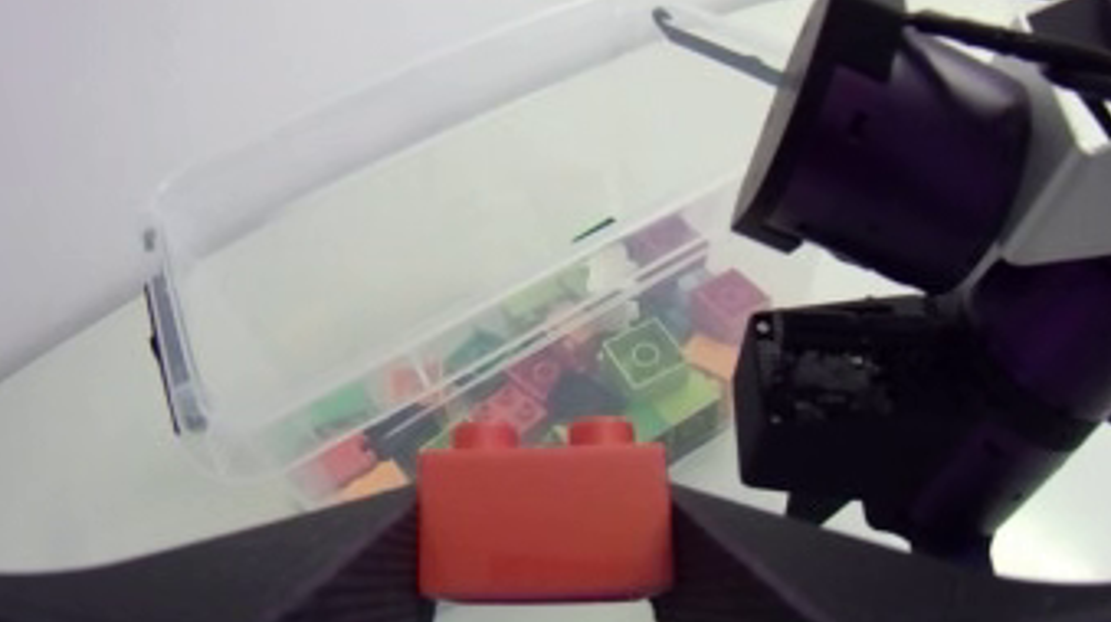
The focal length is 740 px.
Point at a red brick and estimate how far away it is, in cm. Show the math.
Position in the image: (545, 518)
Edge pixels: (541, 441), (546, 605)
Apparent span = √((546 − 541)² + (605 − 441)²) = 164 px
Actual span ≈ 2.2 cm
Distance = focal length × actual span ÷ apparent span = 740 × 2.2 ÷ 164 = 9.9 cm
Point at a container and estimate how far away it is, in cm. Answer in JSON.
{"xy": [276, 289], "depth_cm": 35.7}
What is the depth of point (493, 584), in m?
0.092
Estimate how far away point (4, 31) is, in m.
0.408
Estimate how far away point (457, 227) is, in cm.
39.9
